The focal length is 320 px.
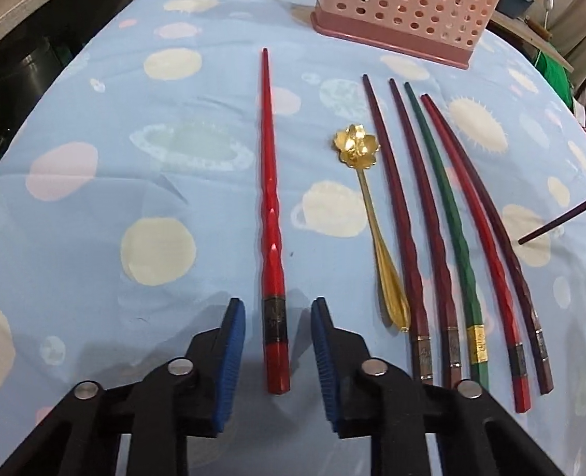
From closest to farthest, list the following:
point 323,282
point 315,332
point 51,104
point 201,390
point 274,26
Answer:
1. point 201,390
2. point 315,332
3. point 323,282
4. point 51,104
5. point 274,26

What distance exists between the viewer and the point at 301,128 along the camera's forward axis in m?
0.185

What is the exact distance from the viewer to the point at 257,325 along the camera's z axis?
4.96 inches

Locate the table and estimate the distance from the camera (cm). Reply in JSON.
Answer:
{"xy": [79, 250], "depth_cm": 12.4}

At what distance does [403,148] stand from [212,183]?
12.3 cm

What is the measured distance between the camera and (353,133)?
0.177 metres

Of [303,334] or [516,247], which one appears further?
[516,247]

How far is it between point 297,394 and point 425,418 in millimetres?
61

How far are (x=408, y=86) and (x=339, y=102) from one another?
77mm

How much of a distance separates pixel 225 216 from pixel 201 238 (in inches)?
0.62

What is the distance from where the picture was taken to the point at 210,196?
15.1cm

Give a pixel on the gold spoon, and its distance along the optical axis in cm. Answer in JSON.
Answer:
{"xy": [371, 219], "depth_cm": 16.1}

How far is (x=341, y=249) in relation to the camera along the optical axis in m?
0.150

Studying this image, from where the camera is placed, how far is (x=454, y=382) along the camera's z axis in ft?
0.400

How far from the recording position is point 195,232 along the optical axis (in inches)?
5.52

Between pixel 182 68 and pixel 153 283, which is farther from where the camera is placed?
pixel 182 68

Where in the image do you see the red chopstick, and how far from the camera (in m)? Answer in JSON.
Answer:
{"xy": [271, 219], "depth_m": 0.148}

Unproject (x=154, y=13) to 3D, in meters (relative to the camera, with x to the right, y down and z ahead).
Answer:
(-0.141, -0.232, 0.246)

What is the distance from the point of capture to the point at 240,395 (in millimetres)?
111

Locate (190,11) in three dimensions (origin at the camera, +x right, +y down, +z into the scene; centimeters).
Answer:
(-10.2, -23.1, 25.3)
